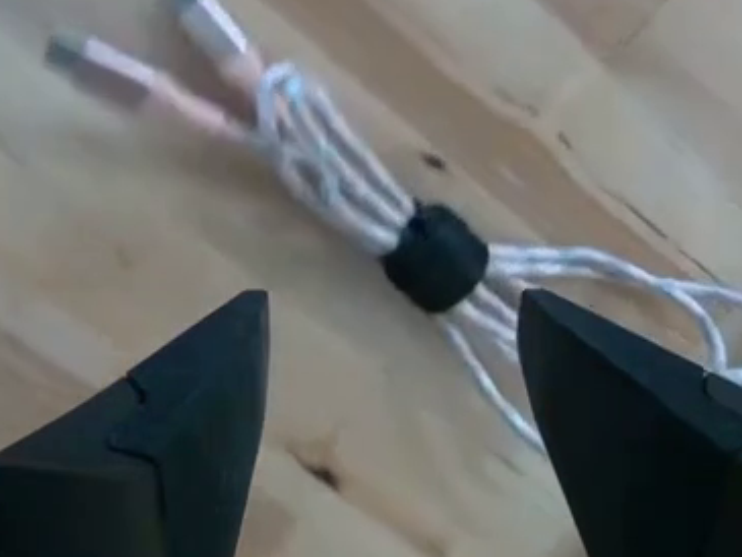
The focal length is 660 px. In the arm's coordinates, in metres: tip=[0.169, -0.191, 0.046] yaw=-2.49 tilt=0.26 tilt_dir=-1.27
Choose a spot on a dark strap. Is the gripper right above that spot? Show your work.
Dark strap: at (436, 265)
Spot straight below the gripper: (370, 256)
Offset right in the picture ≈ 0.015 m
Offset up in the picture ≈ -0.002 m
Picture right, in the arm's axes = (cos(yaw), sin(yaw)) = (cos(-2.49), sin(-2.49)) = (-0.795, -0.606)
Picture up, in the arm's axes = (-sin(yaw), cos(yaw)) = (0.606, -0.795)
Move = offset right · picture right + offset up · picture up = 0.015 · (-0.795, -0.606) + (-0.002) · (0.606, -0.795) = (-0.013, -0.007) m
Target = tip + move = (0.169, -0.191) + (-0.013, -0.007) = (0.156, -0.198) m
Distance to move = √((-0.013)² + (-0.007)²) = 0.015 m
Lined up (within 0.02 m)? 0.015 < 0.02, so yes
